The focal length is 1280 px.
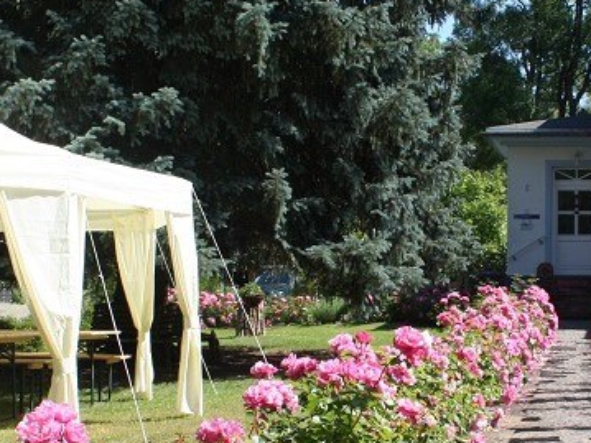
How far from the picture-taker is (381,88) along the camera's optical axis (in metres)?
17.3

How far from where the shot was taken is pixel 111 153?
15.5 metres

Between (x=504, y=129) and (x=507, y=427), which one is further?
(x=504, y=129)

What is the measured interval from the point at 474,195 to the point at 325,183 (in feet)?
95.5

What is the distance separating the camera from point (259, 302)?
2629 cm

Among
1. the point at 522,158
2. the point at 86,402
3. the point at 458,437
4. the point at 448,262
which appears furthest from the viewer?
the point at 522,158

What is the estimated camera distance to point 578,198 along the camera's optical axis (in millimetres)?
27476

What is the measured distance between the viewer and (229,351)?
20.8m

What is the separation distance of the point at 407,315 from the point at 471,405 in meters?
16.1

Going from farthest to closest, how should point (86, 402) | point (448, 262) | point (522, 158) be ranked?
point (522, 158), point (448, 262), point (86, 402)

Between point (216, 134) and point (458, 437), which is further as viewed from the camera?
point (216, 134)

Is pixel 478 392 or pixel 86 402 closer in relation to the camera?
pixel 478 392

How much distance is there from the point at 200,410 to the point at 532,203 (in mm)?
16189

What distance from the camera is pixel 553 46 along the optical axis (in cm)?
4467

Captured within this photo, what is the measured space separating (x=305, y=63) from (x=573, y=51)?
2936 cm

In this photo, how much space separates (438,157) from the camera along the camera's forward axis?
18.7m

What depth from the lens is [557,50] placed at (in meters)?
44.8

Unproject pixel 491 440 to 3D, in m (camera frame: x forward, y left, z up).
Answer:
(10.13, -1.56, -1.74)

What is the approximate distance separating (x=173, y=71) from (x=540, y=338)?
18.9 ft

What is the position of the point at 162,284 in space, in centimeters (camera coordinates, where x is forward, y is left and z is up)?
(1858, 189, -89)

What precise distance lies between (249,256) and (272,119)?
193cm

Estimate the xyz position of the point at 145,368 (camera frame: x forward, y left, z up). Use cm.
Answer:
(1394, 159, -157)

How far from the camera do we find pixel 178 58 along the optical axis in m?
16.7
